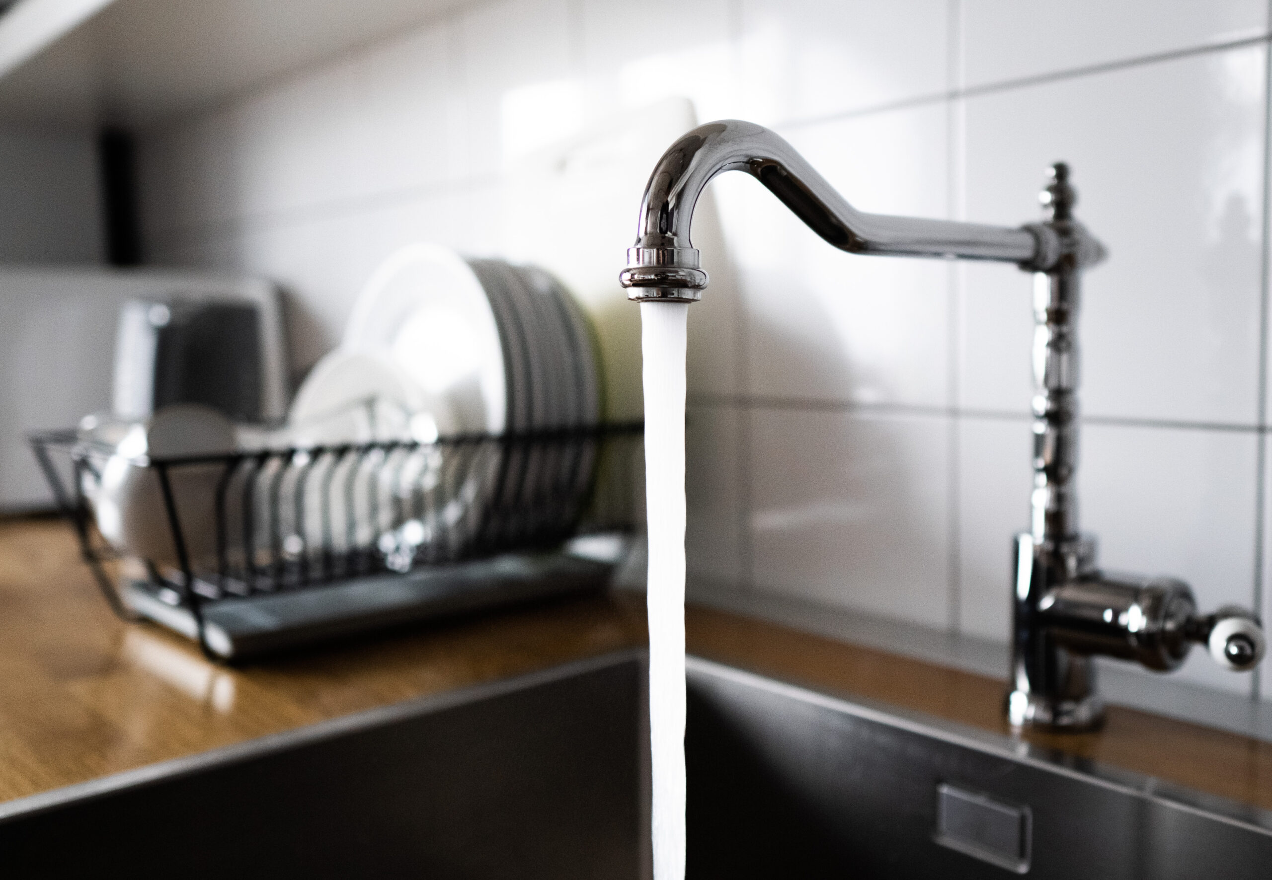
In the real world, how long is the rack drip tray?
Based on the photo, the length of the rack drip tray is estimated at 13.1 inches.
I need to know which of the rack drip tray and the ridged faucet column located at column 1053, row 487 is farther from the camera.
For the rack drip tray versus the ridged faucet column located at column 1053, row 487, the deeper object is the rack drip tray.
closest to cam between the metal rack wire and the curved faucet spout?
Of the metal rack wire and the curved faucet spout, the one in front from the camera's view is the curved faucet spout.
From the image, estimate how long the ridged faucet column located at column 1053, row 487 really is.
The length of the ridged faucet column located at column 1053, row 487 is about 12.1 inches.
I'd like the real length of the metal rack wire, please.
The estimate for the length of the metal rack wire is 15.3 inches.
